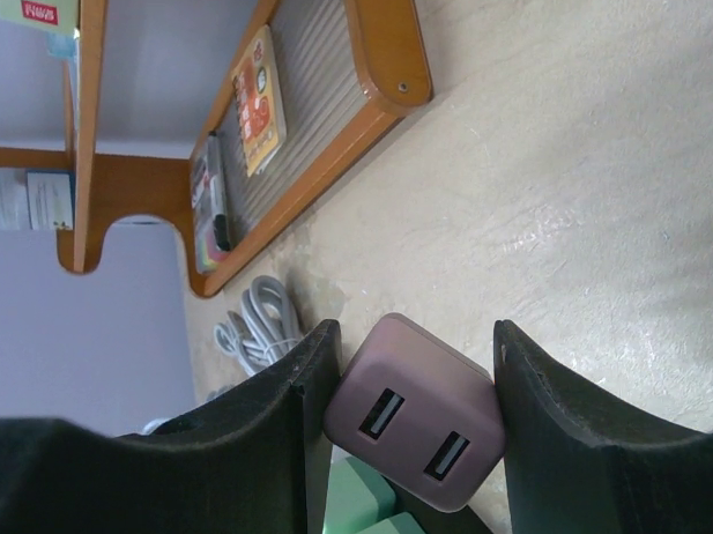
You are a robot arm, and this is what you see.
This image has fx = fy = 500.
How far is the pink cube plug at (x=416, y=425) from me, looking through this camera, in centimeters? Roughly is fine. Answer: About 12 centimeters from the camera.
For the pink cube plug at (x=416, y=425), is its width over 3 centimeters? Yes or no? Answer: yes
